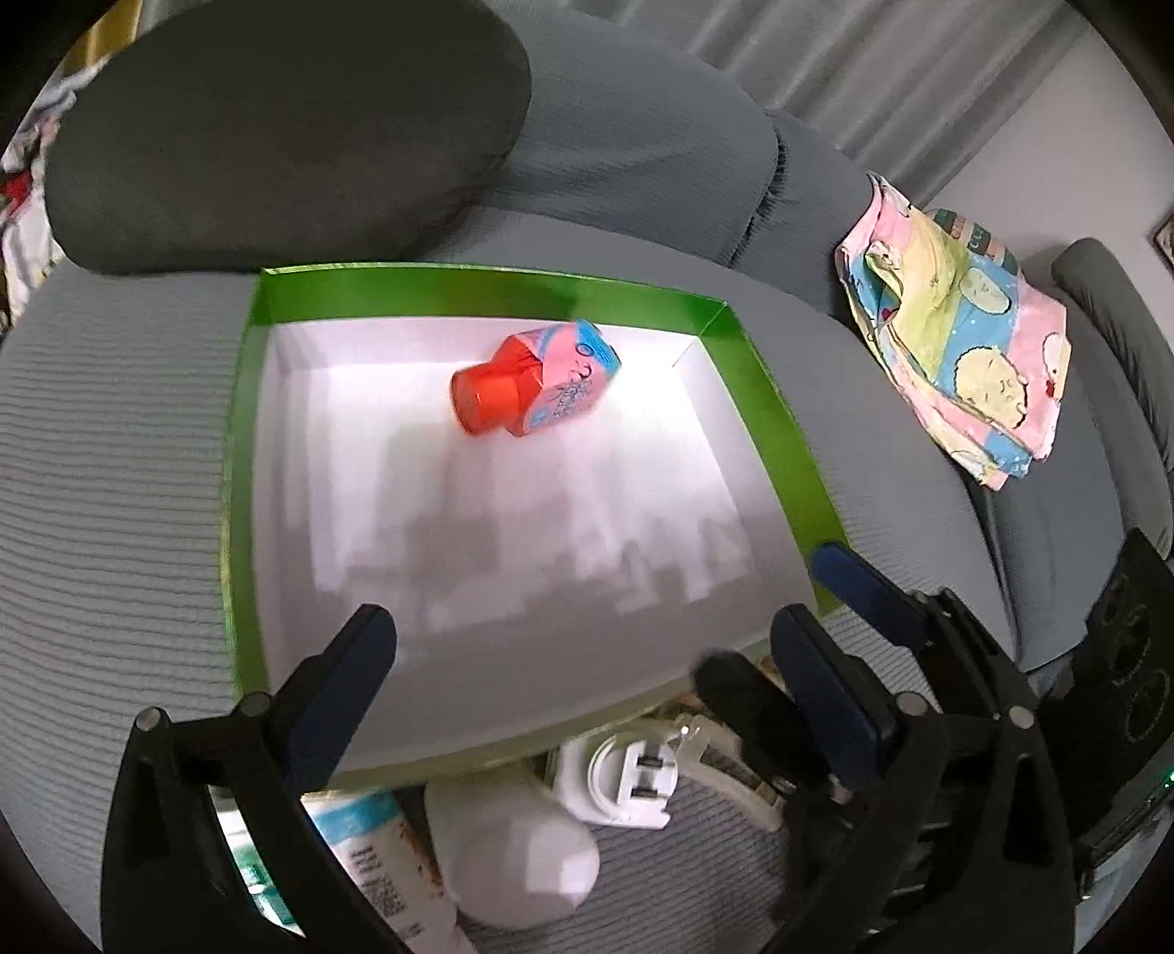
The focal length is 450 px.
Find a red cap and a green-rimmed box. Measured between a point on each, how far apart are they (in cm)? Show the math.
Red cap: at (487, 399), depth ≈ 20.5 cm
Green-rimmed box: at (771, 412), depth ≈ 25.4 cm
Gap across the image ≈ 15.7 cm
Depth gap = 25.4 - 20.5 = 4.9 cm
Straight-line distance = sqrt(gap across the image^2 + depth gap^2) = sqrt(15.7^2 + 4.9^2) = 16.4 cm
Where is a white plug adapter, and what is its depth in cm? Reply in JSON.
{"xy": [632, 778], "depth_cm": 13.6}
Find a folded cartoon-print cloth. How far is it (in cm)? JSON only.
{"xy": [962, 331], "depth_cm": 57.0}
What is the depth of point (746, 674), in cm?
9.7
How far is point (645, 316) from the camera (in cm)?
26.7
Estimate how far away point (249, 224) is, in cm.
18.2
